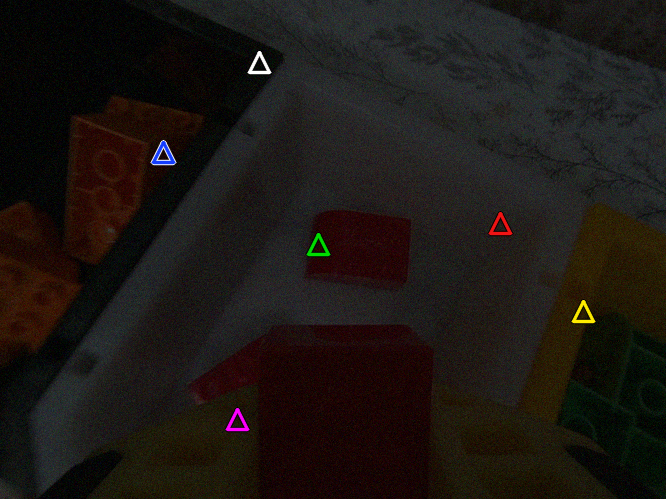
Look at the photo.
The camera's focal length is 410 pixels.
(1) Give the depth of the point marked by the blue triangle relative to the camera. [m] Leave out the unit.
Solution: 0.171
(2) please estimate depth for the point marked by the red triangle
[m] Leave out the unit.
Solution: 0.161
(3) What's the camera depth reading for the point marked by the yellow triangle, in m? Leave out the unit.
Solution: 0.126
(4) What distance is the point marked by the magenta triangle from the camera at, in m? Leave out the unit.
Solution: 0.073
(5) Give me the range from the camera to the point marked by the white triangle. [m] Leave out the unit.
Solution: 0.148
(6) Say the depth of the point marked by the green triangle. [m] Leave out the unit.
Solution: 0.198
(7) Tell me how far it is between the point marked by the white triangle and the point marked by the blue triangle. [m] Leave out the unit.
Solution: 0.057
